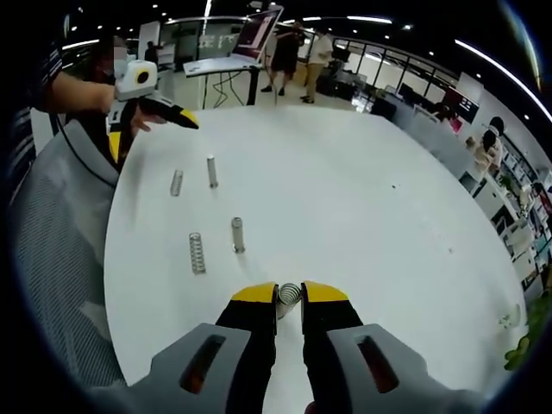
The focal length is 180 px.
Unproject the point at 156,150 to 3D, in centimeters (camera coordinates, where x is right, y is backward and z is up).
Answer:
(-29.1, -33.4, 12.5)

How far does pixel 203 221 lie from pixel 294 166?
0.206m

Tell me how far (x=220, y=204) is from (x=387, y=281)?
0.896 ft

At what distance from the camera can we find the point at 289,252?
23.0cm

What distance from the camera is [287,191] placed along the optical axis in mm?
306

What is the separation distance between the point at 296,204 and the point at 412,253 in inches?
8.97

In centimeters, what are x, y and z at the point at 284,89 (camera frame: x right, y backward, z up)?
(2.3, -333.2, 245.1)

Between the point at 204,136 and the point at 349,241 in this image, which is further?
the point at 204,136

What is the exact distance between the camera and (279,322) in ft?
0.549

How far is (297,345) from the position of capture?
5.93 inches

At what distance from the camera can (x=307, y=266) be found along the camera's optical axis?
220 millimetres

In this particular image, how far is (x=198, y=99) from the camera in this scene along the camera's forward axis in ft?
7.935

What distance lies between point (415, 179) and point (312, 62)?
3.062 metres

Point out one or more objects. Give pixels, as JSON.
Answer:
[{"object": "small curly wire spring", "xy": [291, 292]}]

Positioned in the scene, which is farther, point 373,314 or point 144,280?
point 373,314

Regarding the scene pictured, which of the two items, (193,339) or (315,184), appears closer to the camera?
(193,339)

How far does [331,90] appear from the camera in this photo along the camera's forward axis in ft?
12.335

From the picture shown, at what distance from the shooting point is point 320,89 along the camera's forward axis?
3741 mm
